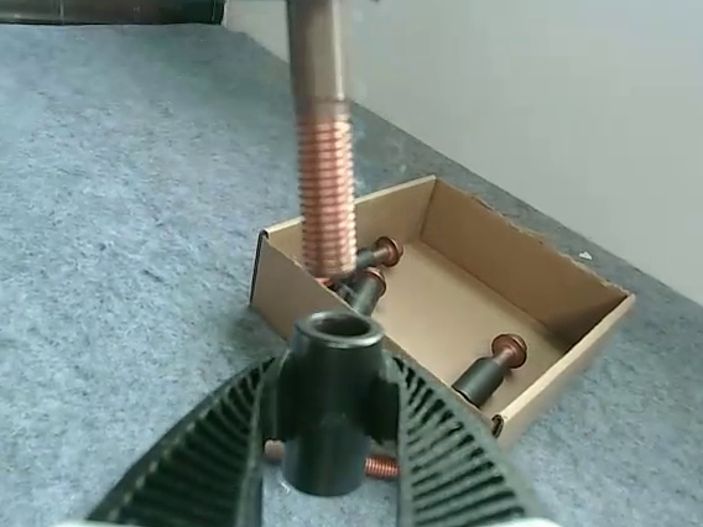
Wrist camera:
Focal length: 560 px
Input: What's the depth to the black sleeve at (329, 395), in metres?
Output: The black sleeve at (329, 395) appears at a camera distance of 0.108 m.
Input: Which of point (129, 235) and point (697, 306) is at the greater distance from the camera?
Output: Between point (697, 306) and point (129, 235), the one that lies farther from the camera is point (697, 306).
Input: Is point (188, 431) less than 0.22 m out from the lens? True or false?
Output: True
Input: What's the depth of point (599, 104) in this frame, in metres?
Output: The distance from the camera to point (599, 104) comes out to 0.434 m.
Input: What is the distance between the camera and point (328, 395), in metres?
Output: From the viewpoint of this photo, point (328, 395) is 0.108 m away.
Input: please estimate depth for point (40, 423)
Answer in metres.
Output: In this image, the depth of point (40, 423) is roughly 0.231 m.
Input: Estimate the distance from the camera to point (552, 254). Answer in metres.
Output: In camera coordinates, point (552, 254) has a depth of 0.339 m.
